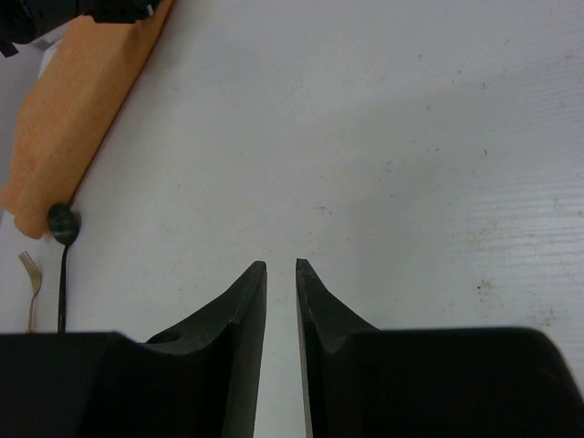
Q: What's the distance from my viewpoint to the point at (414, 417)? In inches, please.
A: 1.1
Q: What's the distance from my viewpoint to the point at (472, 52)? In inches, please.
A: 9.0
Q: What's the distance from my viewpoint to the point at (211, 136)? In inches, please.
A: 13.7
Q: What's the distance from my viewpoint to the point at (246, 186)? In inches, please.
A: 12.2
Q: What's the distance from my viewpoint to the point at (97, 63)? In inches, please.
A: 17.6
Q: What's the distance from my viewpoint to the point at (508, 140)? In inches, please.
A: 8.1
